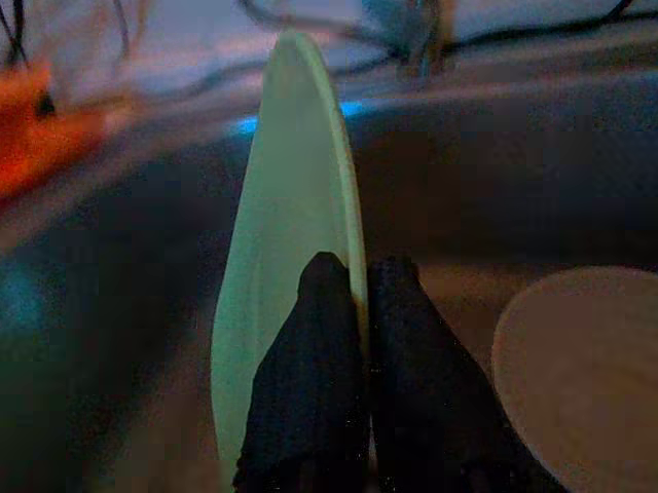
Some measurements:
What's the depth of the point at (71, 19) in this frame? Answer: 0.428 meters
The pale round dish at (581, 359) nearer to the lens than the point at (196, 139)? Answer yes or no. Answer: yes
Estimate how far from the lens the point at (630, 267) is. Answer: 0.344 meters
